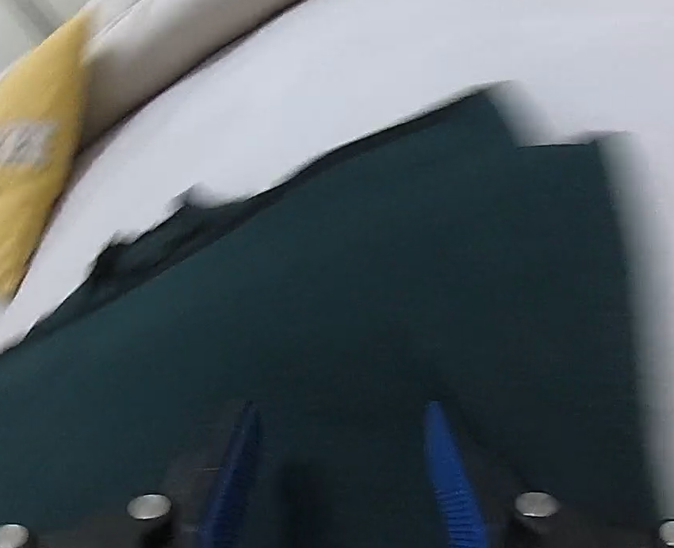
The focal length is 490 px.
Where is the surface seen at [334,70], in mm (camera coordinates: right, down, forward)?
(-2, -151, 341)

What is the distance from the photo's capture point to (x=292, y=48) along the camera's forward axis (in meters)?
0.433

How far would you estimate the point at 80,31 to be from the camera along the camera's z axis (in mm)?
574

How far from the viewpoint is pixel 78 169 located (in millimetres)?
654

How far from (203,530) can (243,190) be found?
0.783 ft

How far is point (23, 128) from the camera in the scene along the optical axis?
544 mm

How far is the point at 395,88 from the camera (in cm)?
27.3

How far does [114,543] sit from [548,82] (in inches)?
9.30

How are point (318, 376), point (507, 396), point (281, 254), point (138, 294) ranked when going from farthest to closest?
point (138, 294)
point (281, 254)
point (318, 376)
point (507, 396)

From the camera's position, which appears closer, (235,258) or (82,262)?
(235,258)

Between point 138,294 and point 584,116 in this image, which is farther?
point 138,294

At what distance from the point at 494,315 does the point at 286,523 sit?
0.089 metres

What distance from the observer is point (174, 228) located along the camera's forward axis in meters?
0.282

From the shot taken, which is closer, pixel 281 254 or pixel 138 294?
pixel 281 254

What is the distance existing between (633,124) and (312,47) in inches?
12.39

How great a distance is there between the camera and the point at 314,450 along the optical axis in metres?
0.144

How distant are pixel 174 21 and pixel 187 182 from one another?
0.380 metres

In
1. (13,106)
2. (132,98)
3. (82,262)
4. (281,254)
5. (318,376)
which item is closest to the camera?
(318,376)

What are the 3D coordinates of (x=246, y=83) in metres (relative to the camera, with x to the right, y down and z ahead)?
(-0.087, -0.182, 0.437)

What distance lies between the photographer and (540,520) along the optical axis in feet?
0.230

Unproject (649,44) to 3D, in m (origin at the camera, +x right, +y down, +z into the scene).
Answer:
(0.149, -0.113, 0.180)

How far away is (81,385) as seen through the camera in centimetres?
22.6

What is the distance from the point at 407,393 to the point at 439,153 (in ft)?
0.352
